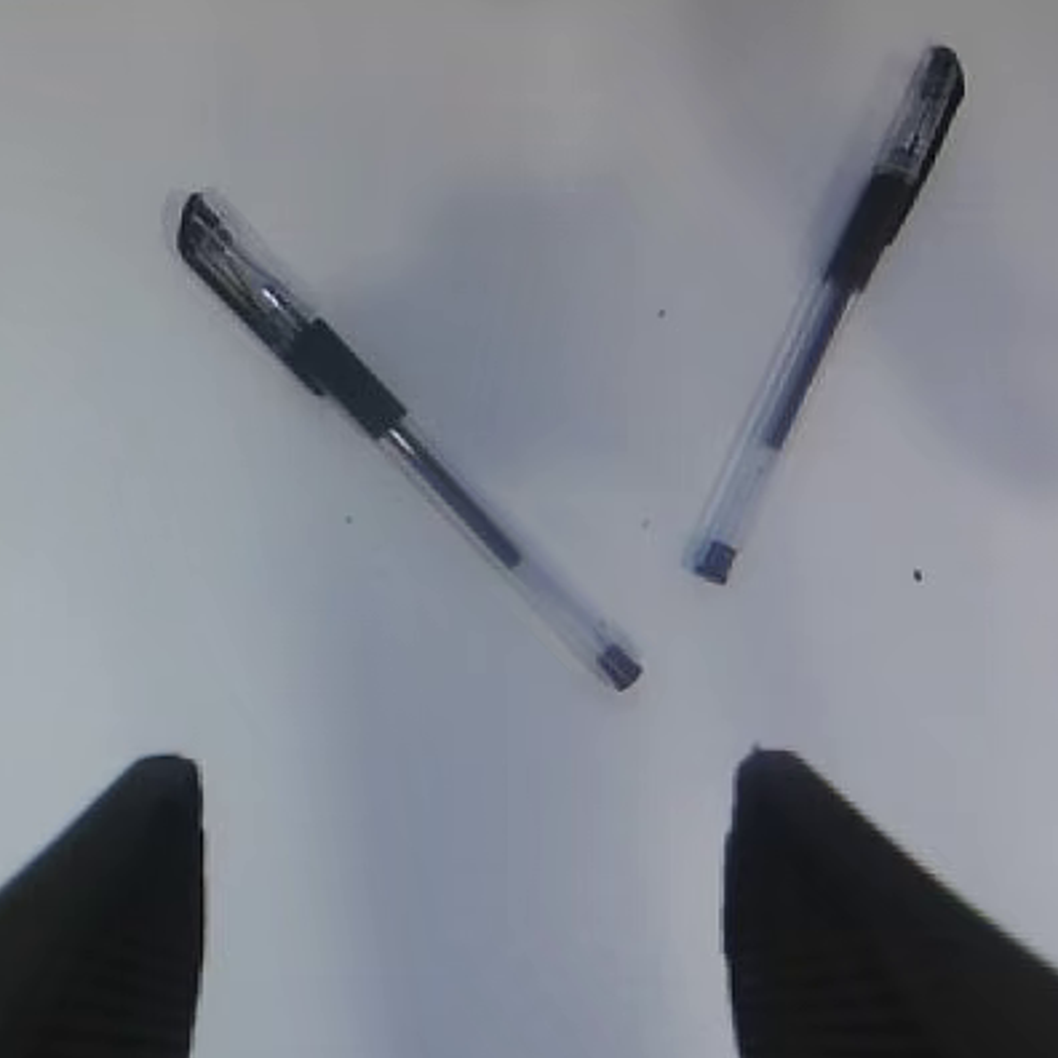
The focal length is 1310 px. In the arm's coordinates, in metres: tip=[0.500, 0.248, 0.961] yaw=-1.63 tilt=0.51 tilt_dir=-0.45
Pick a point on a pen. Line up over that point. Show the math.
Pen: at (939, 84)
Spot straight below the gripper: (288, 715)
Error right in the picture ≈ 0.159 m
Error up in the picture ≈ 0.160 m
Picture right, in the arm's axes = (cos(yaw), sin(yaw)) = (cos(-1.63), sin(-1.63)) = (-0.059, -0.998)
Picture up, in the arm's axes = (-sin(yaw), cos(yaw)) = (0.998, -0.059)
Move = error right * picture right + error up * picture up = 0.159 * (-0.059, -0.998) + 0.160 * (0.998, -0.059) = (0.150, -0.168) m
New position = tip + move = (0.500, 0.248) + (0.150, -0.168) = (0.650, 0.080) m
Distance to move = sqrt(0.150^2 + (-0.168)^2) = 0.225 m
Lined up to begin with (within 0.02 m)? 0.225 >= 0.02, so no
